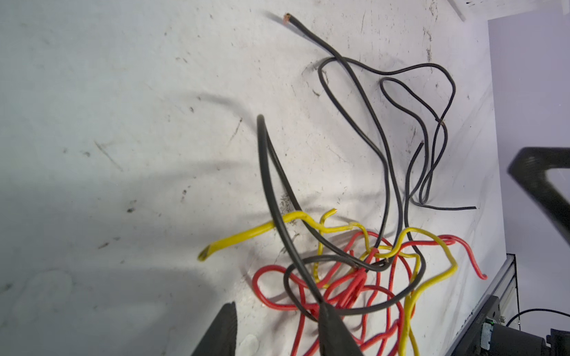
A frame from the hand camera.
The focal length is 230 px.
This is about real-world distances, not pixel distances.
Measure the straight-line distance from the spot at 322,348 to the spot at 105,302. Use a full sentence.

The real-world distance between the spot at 322,348 and the spot at 105,302 is approximately 8 centimetres.

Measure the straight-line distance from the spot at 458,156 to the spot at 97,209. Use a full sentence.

The real-world distance between the spot at 458,156 and the spot at 97,209 is approximately 41 centimetres.

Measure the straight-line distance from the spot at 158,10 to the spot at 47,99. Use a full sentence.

The real-world distance between the spot at 158,10 and the spot at 47,99 is approximately 5 centimetres.

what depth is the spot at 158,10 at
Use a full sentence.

Looking through the camera, the spot at 158,10 is about 10 centimetres away.

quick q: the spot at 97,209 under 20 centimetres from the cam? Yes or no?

yes

